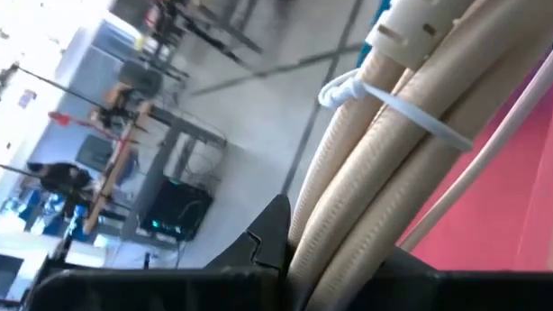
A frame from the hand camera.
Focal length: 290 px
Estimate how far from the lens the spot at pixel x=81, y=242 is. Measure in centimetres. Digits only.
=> 288.6
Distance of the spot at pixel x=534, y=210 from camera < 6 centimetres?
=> No.
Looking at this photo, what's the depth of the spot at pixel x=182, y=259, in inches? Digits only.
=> 106.7
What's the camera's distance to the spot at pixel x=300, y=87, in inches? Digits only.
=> 89.8
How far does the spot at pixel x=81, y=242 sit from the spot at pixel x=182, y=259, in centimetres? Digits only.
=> 108.2
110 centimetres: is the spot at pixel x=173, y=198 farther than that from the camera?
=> Yes.
